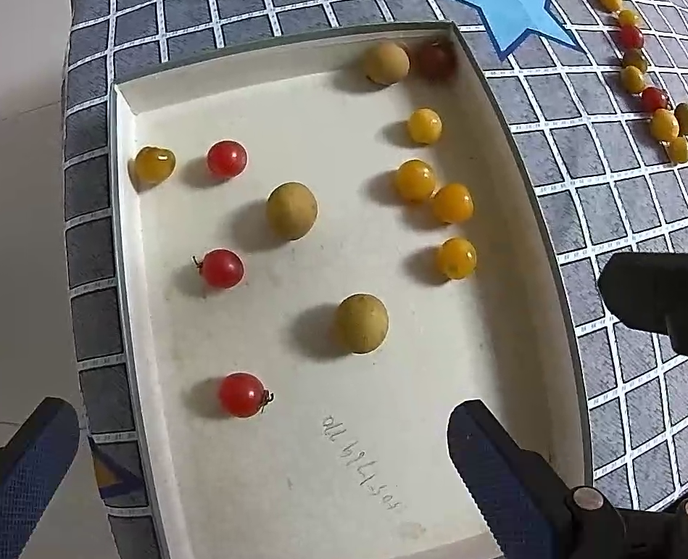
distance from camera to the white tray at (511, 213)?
about 23.2cm

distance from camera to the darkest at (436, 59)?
about 24.5cm

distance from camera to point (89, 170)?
about 23.4cm

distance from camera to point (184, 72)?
about 22.3cm

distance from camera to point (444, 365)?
about 22.2cm

